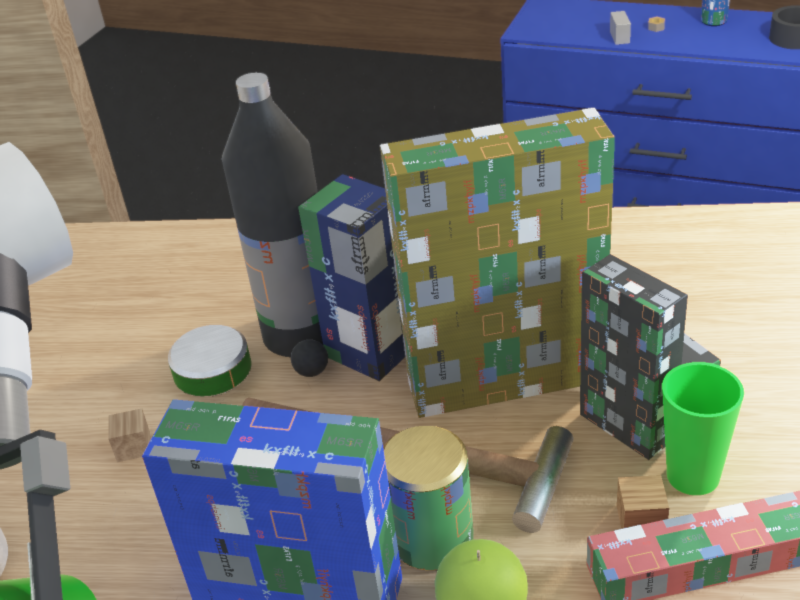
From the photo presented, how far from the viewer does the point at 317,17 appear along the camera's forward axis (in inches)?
151.96

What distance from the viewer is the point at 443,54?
3.761 meters

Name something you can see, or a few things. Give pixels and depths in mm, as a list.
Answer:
- box [275, 503]: 798 mm

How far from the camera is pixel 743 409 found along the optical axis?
104.5 cm

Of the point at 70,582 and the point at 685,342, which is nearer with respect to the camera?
the point at 70,582

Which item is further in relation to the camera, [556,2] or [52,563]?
[556,2]

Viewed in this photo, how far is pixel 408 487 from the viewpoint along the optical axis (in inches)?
34.04

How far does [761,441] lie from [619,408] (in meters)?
0.140

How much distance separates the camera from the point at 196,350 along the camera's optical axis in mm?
1138

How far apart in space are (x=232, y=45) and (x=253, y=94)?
312.9cm

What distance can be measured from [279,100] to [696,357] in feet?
9.032

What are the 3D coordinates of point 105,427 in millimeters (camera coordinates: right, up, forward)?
(-305, -132, 1110)

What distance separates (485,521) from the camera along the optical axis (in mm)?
967

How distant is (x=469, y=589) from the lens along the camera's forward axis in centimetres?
83.6

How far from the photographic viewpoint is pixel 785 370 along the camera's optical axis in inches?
42.60

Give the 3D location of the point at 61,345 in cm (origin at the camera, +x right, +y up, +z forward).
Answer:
(-38.6, -5.2, 122.3)

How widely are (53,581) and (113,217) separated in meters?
1.515

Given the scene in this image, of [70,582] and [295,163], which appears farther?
[295,163]
